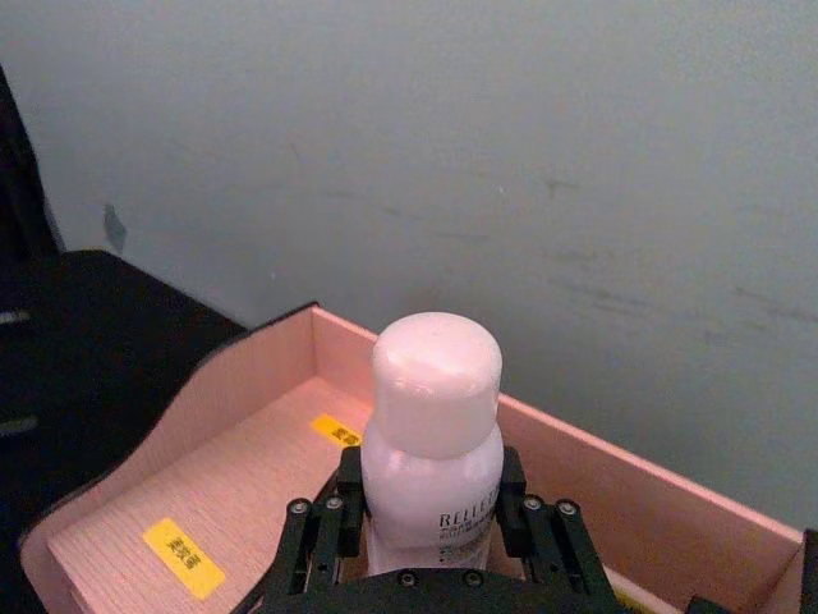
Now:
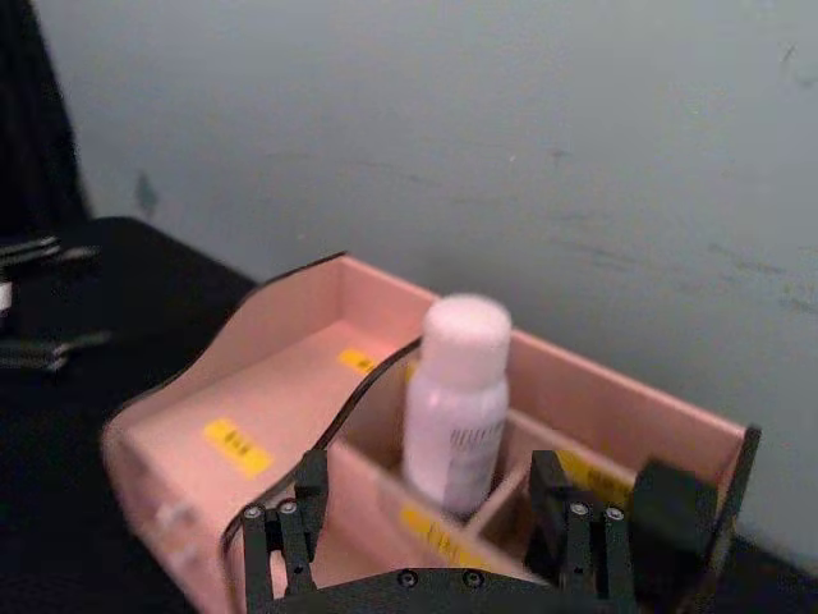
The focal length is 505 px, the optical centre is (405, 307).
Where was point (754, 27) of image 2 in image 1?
[784, 36]
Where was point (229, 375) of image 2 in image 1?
[182, 456]
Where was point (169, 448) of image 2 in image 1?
[101, 563]
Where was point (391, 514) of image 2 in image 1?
out of view
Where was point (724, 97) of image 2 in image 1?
[747, 120]
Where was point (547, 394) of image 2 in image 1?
[552, 473]
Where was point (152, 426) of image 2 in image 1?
[84, 532]
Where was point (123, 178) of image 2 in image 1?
[89, 209]
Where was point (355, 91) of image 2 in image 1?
[323, 116]
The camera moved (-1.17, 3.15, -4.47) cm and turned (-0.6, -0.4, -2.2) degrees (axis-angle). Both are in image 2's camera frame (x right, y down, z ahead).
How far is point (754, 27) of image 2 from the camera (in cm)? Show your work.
Match in image 1: (784, 36)
Lens distortion: small
Without the rotation = (784, 36) rotated by (0.6, 0.4, 2.2) degrees = (802, 43)
Shift in x = 802 − 754 = 48 px
Pixels from centre = 802 − 405 = 397 px
Depth = (focal length × move right − pixels from centre × move ahead) / shift = (505 × (-1.17) − 397 × (-4.47)) / 48 = (-590.85 − (-1774.59)) / 48 = 1183.74 / 48 = 24.7 cm
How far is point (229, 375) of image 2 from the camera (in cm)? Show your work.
Match in image 1: (182, 456)
Lens distortion: small
Without the rotation = (182, 456) rotated by (0.6, 0.4, 2.2) degrees = (181, 441)
Shift in y = 441 − 375 = 66 px
Pixels from centre = 441 − 307 = 134 px
Depth = (focal length × move down − pixels from centre × move ahead) / shift = (505 × 3.15 − 134 × (-4.47)) / 66 = (1590.75 − (-598.98)) / 66 = 2189.73 / 66 = 33.2 cm
